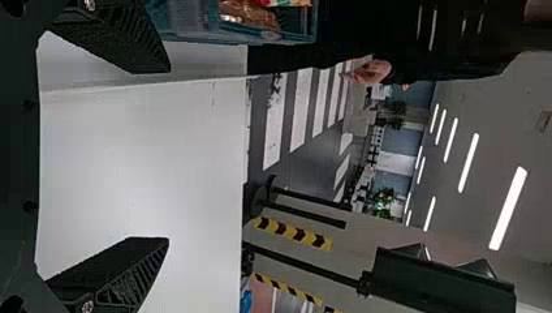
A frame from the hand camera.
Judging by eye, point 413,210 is 11.4m from the camera.
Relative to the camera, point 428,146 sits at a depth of 11.1m.
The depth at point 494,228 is 3.9m.
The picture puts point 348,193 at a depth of 9.5m.
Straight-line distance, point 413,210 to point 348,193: 3.7m.
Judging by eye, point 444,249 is 2.6m from the camera.
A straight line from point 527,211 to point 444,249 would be 1.3m long.
